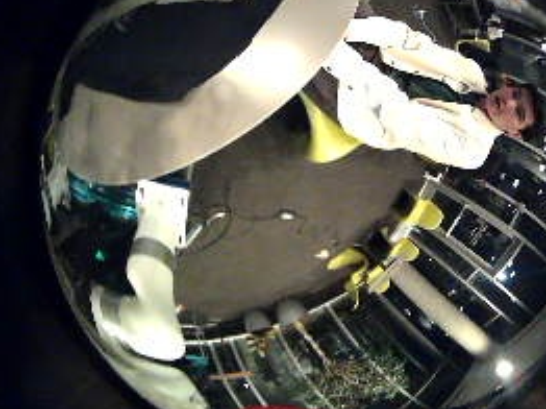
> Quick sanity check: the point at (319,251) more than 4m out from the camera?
no
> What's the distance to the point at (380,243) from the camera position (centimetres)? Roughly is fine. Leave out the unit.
248
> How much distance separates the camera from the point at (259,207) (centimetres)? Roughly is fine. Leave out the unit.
135
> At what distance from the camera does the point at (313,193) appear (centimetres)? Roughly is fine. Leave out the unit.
142
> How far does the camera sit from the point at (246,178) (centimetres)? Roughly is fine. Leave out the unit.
116
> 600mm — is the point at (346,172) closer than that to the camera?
no
